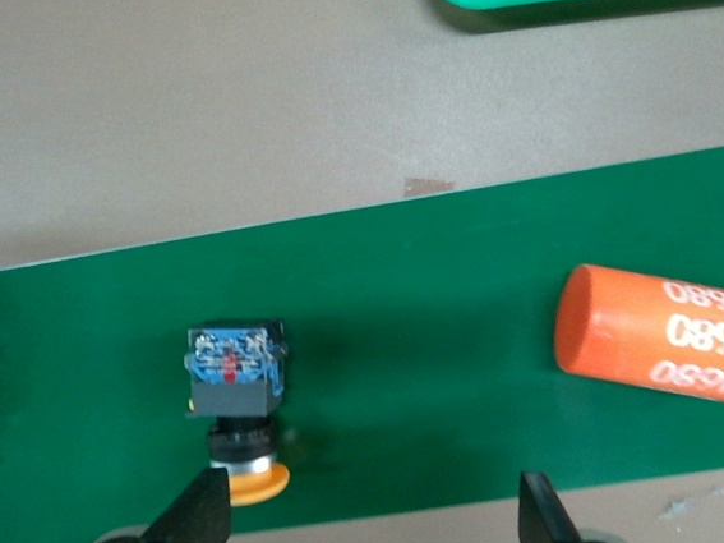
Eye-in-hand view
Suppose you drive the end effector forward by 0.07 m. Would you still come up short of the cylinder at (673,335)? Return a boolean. False
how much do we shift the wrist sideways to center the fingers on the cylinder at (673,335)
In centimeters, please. right by 11.5
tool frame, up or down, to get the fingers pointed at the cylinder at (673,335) up
